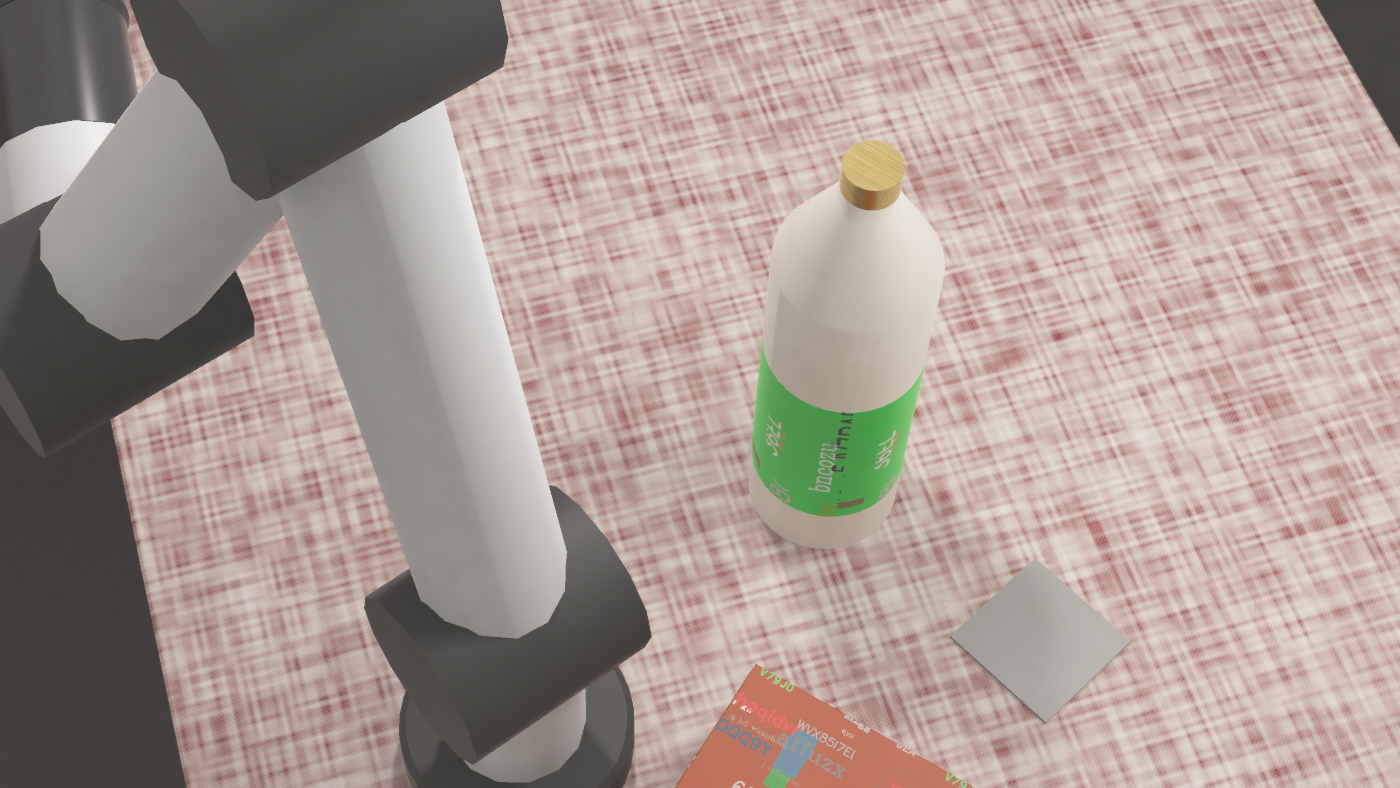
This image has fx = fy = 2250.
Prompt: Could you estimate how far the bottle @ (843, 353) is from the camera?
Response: About 1.13 metres

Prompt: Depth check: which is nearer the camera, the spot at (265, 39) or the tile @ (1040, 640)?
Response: The spot at (265, 39)

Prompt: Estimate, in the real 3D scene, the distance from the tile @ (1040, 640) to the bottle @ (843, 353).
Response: About 0.25 metres

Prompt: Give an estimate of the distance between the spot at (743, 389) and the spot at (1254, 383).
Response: About 0.31 metres

